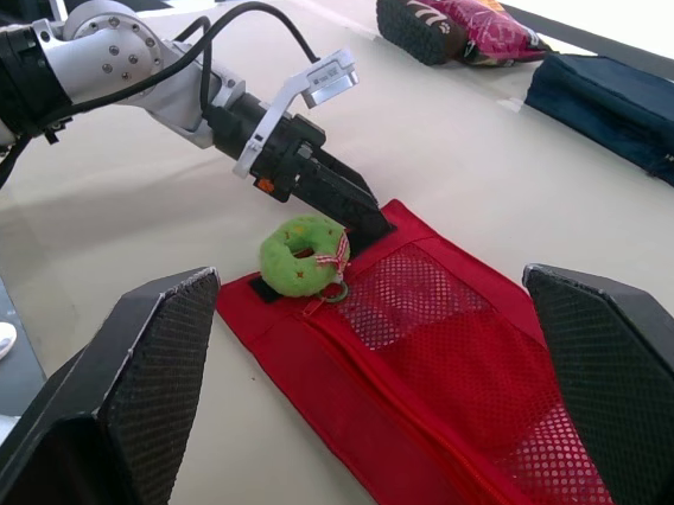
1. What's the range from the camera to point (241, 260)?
0.340m
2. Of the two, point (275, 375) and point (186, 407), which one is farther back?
point (275, 375)
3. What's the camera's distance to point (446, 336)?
0.297m
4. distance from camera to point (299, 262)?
0.307m
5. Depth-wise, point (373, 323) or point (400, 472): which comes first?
point (400, 472)
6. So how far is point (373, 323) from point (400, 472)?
0.093m
